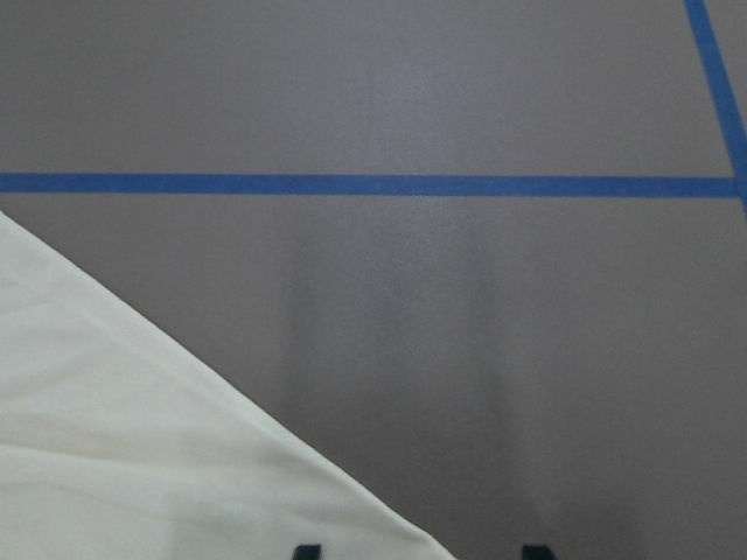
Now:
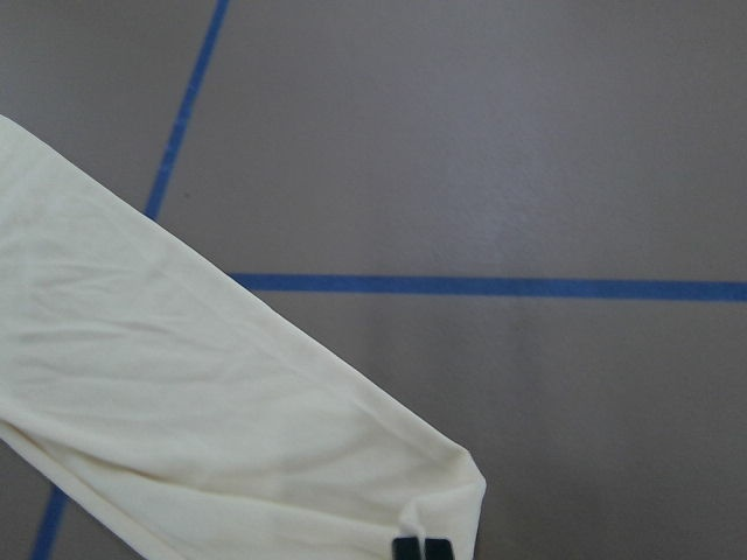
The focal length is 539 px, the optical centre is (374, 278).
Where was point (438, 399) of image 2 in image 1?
[147, 276]
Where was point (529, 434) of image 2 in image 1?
[248, 312]
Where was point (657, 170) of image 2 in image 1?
[441, 27]
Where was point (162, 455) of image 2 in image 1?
out of view
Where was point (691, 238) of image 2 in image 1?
[466, 97]
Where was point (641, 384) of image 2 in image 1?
[386, 252]
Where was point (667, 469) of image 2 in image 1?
[400, 344]
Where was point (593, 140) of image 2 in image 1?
out of view
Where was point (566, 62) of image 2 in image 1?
out of view
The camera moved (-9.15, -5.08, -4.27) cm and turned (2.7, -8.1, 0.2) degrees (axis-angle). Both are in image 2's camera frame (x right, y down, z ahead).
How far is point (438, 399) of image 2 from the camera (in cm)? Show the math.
Same point in image 1: (147, 276)
Lens distortion: small
Without the rotation = (147, 276) rotated by (-2.7, 8.1, -0.2) degrees = (232, 302)
Parallax in x = 232 - 438 = -206 px
Pixels from centre = 232 - 374 = -142 px
Depth = (focal length * move right - pixels from centre * move ahead) / parallax = (539 * (-9.15) - (-142) * (-4.27)) / (-206) = (-4931.85 - 606.34) / (-206) = -5538.19 / (-206) = 26.9 cm
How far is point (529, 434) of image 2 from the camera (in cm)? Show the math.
Same point in image 1: (248, 312)
Lens distortion: small
Without the rotation = (248, 312) rotated by (-2.7, 8.1, -0.2) degrees = (326, 337)
Parallax in x = 326 - 529 = -203 px
Pixels from centre = 326 - 374 = -48 px
Depth = (focal length * move right - pixels from centre * move ahead) / parallax = (539 * (-9.15) - (-48) * (-4.27)) / (-203) = (-4931.85 - 204.96) / (-203) = -5136.81 / (-203) = 25.3 cm
